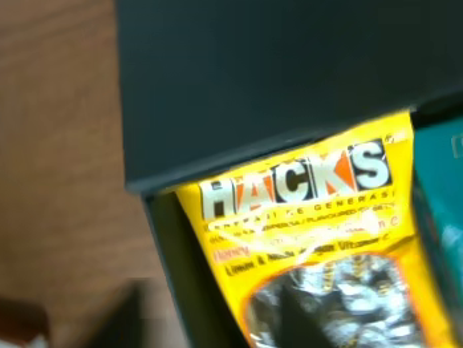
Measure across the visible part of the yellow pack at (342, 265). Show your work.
Real size ≈ 9.4 cm
Opposite edges: (225, 293), (421, 247)
Size in the image = √((421 − 225)² + (293 − 247)²) = 201 px
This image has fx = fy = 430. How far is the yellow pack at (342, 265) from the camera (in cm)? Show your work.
Distance = focal length × real size / size in the image = 430 × 9.4 / 201 = 20.1 cm
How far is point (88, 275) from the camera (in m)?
0.285
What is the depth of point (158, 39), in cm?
21.1
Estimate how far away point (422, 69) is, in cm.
15.2
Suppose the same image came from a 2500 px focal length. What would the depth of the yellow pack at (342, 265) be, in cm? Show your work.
Distance = focal length × real size / size in the image = 2500 × 9.4 / 201 = 116.9 cm
